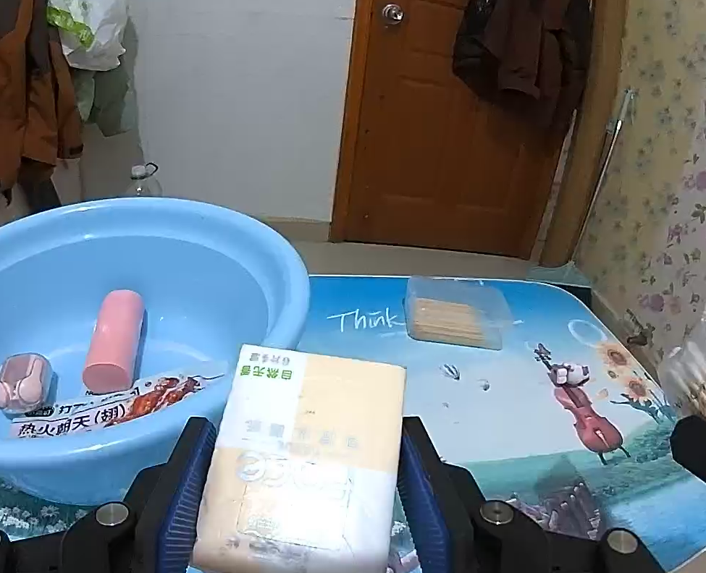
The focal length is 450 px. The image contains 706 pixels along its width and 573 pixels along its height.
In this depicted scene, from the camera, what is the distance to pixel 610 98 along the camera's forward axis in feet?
4.51

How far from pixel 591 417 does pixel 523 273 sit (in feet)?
5.15

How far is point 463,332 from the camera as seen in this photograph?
37.7 centimetres

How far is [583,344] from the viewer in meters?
0.41

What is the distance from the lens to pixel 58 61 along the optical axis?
2.582 ft

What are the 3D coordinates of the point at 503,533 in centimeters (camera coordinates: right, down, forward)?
(2.9, 4.5, 7.0)

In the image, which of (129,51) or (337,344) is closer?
(337,344)

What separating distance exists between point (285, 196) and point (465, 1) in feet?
3.31

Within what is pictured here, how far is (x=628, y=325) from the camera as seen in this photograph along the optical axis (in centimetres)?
136.0

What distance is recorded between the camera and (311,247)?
1.70 metres

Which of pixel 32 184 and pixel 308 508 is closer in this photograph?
pixel 308 508

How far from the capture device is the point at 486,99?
1.51m

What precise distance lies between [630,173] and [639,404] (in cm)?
136.6

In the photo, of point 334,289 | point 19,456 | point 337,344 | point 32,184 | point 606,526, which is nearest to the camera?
point 19,456

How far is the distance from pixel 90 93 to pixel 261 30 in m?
0.61

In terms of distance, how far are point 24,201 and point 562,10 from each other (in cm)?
178.7

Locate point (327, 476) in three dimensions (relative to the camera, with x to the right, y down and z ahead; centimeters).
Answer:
(-0.5, 4.4, 9.7)

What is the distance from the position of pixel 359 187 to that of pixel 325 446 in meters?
1.60

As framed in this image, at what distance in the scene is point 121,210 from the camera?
0.31 meters

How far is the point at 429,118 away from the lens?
154.0 cm

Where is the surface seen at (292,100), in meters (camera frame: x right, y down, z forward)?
(-0.197, -0.652, 1.457)

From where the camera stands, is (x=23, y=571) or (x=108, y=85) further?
(x=108, y=85)

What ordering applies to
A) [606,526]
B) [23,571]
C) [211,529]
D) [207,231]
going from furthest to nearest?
[207,231]
[606,526]
[211,529]
[23,571]
